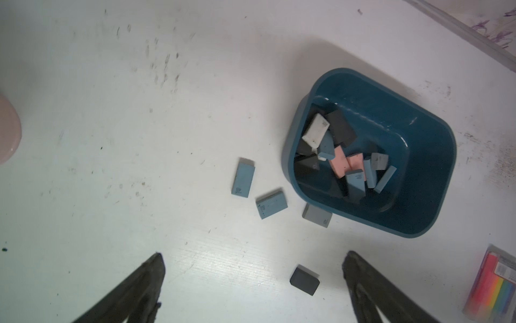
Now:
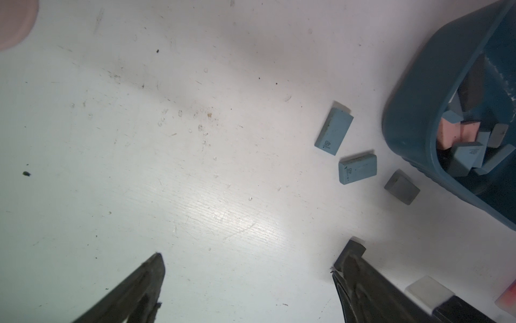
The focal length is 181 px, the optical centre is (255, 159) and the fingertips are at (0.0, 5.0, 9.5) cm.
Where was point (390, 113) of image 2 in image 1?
[281, 159]
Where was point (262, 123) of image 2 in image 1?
[185, 183]
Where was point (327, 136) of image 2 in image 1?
[237, 184]
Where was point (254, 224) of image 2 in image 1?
[193, 265]
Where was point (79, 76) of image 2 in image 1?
[47, 173]
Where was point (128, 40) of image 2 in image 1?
[80, 145]
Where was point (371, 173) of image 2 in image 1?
[282, 206]
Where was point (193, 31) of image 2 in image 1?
[125, 131]
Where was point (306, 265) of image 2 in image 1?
[249, 297]
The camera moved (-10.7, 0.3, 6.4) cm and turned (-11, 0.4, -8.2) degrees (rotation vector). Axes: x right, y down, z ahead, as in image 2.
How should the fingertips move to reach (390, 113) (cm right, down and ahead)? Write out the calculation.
In image 1: (281, 159)
Lens distortion: small
With the camera's turn undone = (281, 159) rotated by (11, -0.4, 8.2) degrees = (282, 128)
Shift in x = 282 - 390 = -108 px
Pixels from centre = 282 - 255 = 27 px
Depth = (focal length * move right - pixels from centre * move ahead) / shift = (181 * (-10.7) - 27 * 6.4) / (-108) = (-1936.7 - 172.8) / (-108) = -2109.5 / (-108) = 19.5 cm
Right of the camera: about 14.6 cm
Down from the camera: about -4.6 cm
From the fingertips = (right, down, depth) - fingertips = (14.6, -4.6, 19.5) - (0.0, 5.0, 9.5) = (14.6, -9.6, 10.0) cm
Between the fingers? no
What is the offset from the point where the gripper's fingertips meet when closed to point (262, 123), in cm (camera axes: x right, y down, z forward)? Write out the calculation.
In image 1: (185, 183)
Lens distortion: small
With the camera's turn undone = (185, 183) rotated by (11, -0.4, 8.2) degrees = (183, 138)
Shift in x = 183 - 262 = -79 px
Pixels from centre = 183 - 255 = -72 px
Depth = (focal length * move right - pixels from centre * move ahead) / shift = (181 * (-10.7) - (-72) * 6.4) / (-79) = (-1936.7 - (-460.8)) / (-79) = -1475.9 / (-79) = 18.7 cm
Right of the camera: about 0.7 cm
Down from the camera: about -3.4 cm
From the fingertips = (right, down, depth) - fingertips = (0.7, -3.4, 18.7) - (0.0, 5.0, 9.5) = (0.7, -8.4, 9.2) cm
Between the fingers? no
